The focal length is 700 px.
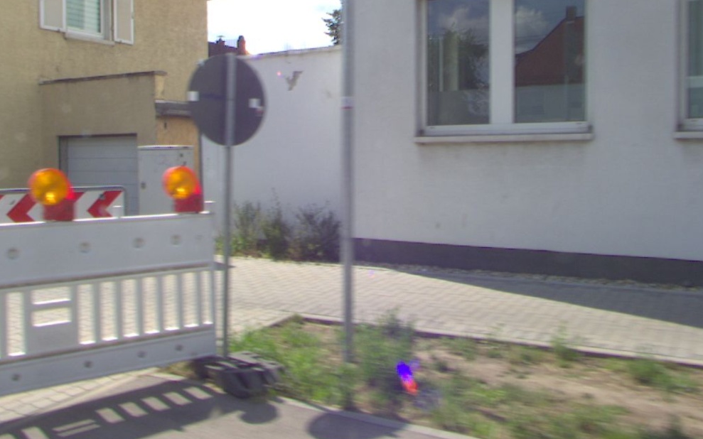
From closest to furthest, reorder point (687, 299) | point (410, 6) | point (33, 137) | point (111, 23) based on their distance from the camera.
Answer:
point (687, 299)
point (410, 6)
point (33, 137)
point (111, 23)

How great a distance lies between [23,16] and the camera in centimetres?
1455

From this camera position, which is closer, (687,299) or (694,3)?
(687,299)

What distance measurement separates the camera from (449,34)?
10.9 metres

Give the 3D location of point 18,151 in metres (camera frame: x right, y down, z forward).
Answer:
(-7.18, -1.40, 14.65)

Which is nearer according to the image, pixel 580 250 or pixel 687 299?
pixel 687 299

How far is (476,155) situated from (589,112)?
126 cm

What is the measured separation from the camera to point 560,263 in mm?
7567

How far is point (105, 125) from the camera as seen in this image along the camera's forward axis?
14.2 meters

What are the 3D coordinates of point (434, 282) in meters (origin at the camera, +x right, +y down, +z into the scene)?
(0.87, 0.63, 7.44)

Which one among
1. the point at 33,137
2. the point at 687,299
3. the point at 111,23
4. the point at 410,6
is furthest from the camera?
the point at 111,23

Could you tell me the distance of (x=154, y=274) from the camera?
4.37 meters

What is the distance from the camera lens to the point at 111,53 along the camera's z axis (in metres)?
16.7

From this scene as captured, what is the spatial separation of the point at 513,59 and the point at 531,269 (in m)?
2.24

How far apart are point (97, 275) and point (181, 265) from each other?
1.80 ft

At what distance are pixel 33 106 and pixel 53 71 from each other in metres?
0.95

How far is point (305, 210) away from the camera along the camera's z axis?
9.82 meters

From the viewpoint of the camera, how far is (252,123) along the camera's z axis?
4.74m

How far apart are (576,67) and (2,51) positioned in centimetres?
1168

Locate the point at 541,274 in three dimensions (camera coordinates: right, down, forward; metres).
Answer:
(2.02, 0.56, 7.66)

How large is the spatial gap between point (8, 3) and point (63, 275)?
494 inches

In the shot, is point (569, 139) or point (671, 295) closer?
point (671, 295)

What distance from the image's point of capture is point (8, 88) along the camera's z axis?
14303 mm
